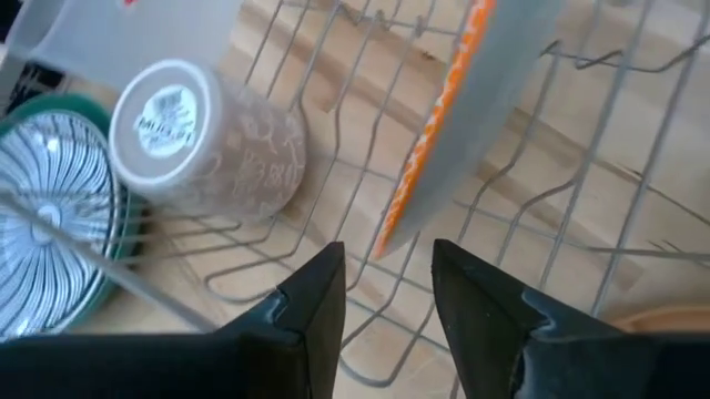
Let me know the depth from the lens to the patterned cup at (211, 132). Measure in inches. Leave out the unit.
7.9
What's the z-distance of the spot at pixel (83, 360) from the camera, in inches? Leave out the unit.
1.4
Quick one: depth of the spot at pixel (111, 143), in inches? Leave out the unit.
8.8
